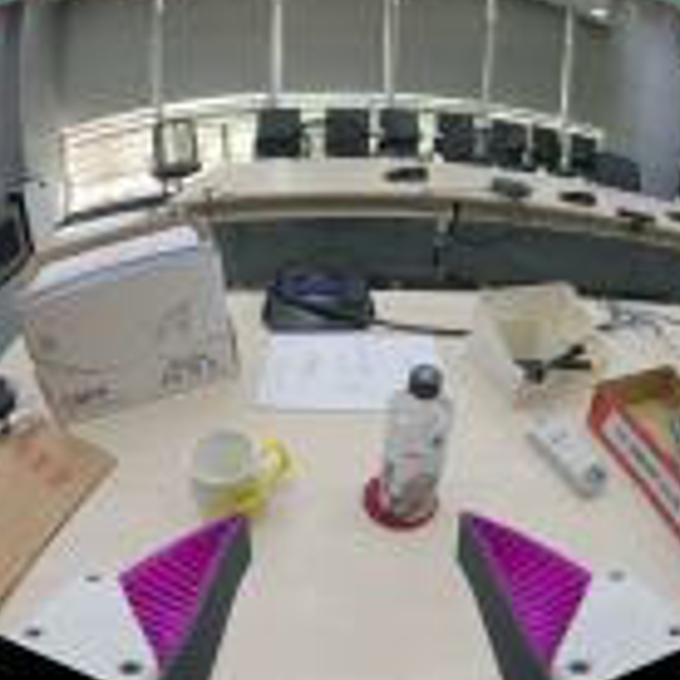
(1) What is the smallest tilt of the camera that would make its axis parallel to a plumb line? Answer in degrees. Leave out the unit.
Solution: 57
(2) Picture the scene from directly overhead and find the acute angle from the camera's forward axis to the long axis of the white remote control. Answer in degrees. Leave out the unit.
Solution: 22
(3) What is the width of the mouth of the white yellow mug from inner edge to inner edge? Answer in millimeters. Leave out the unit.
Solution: 75
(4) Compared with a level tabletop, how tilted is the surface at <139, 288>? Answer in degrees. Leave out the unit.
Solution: 88
